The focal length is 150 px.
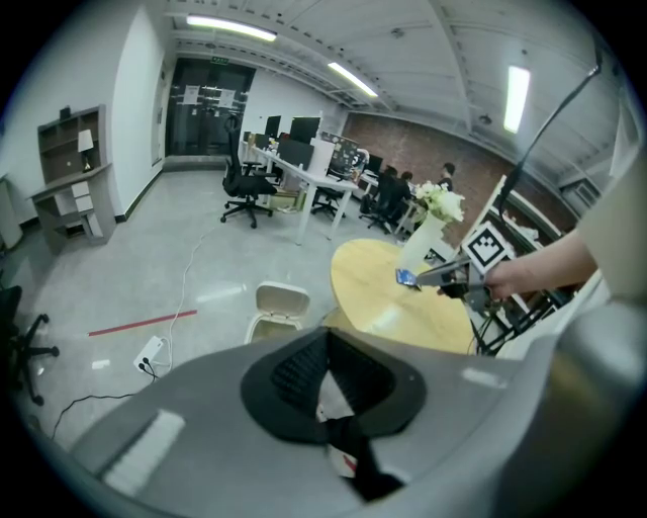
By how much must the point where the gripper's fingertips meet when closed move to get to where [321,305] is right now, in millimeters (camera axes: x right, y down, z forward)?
(-31, 376, 1070)

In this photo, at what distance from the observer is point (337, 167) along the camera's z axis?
139.4 cm

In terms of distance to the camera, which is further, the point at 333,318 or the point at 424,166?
the point at 424,166

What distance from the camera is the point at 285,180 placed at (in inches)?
82.49

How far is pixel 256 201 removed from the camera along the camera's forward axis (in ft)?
7.317

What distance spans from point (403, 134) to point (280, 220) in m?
3.817

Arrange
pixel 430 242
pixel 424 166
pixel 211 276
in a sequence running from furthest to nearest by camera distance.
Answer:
pixel 424 166 → pixel 211 276 → pixel 430 242

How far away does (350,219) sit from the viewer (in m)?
2.932

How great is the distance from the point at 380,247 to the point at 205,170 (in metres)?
4.195

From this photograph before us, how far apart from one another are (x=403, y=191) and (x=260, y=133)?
3.872 m

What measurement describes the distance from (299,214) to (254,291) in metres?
1.558

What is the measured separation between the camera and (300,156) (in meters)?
1.349

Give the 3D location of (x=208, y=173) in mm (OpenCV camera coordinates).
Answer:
(-2600, -1754, 2693)

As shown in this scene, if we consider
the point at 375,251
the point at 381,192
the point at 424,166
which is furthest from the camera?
the point at 424,166

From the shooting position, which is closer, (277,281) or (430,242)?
(430,242)

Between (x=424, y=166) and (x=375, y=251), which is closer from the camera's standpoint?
(x=375, y=251)

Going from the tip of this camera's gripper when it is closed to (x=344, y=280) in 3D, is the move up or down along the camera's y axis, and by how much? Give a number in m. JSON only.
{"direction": "down", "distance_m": 0.029}

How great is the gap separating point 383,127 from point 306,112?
2.248m

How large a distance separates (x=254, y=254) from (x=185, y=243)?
69.6cm

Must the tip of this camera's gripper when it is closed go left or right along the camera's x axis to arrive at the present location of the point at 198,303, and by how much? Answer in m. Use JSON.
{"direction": "left", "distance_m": 0.861}

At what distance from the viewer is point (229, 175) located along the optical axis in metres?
1.344

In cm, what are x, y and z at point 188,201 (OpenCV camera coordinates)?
(-190.5, -69.8, 164.5)

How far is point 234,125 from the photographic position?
3.404 ft

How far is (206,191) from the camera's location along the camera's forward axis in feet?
6.629

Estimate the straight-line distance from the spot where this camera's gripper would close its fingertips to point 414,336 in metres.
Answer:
0.352

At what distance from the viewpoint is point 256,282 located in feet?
3.722

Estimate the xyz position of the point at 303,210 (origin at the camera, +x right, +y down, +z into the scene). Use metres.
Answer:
(-0.210, -0.406, 1.474)
